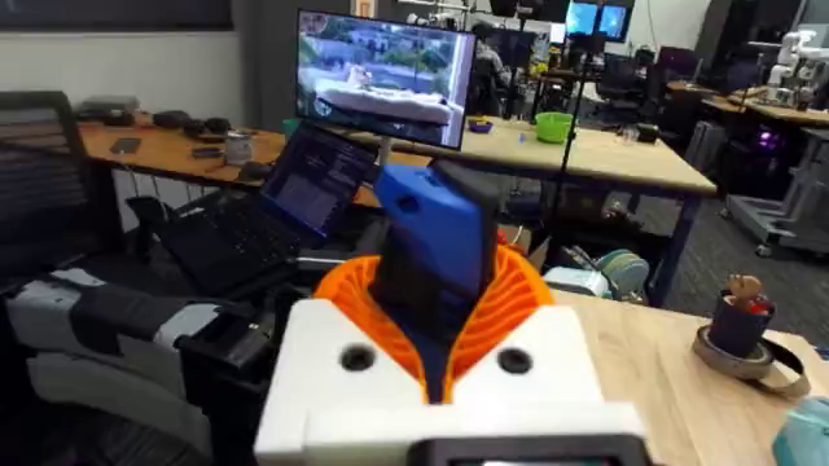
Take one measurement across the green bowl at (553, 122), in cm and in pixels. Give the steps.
True size ≈ 17.6 cm
Opposite edges: (536, 128), (570, 128)
Size in pixels = 570 − 536 = 34 px
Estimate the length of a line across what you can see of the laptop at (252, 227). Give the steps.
True size ≈ 41.7 cm
Opposite edges: (188, 276), (362, 146)
Size in pixels = √((362 − 188)² + (276 − 146)²) = 217 px
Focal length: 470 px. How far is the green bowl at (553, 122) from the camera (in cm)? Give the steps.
Distance from the camera = focal length × true size ÷ size in pixels = 470 × 17.6 ÷ 34 = 243.3 cm
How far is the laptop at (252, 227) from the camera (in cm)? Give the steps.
Distance from the camera = focal length × true size ÷ size in pixels = 470 × 41.7 ÷ 217 = 90.3 cm
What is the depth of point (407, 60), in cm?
151.1
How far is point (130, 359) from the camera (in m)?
0.388
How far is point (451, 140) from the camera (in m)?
1.553
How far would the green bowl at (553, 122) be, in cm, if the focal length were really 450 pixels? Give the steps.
Distance from the camera = focal length × true size ÷ size in pixels = 450 × 17.6 ÷ 34 = 232.9 cm
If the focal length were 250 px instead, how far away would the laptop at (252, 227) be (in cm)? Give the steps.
Distance from the camera = focal length × true size ÷ size in pixels = 250 × 41.7 ÷ 217 = 48.0 cm
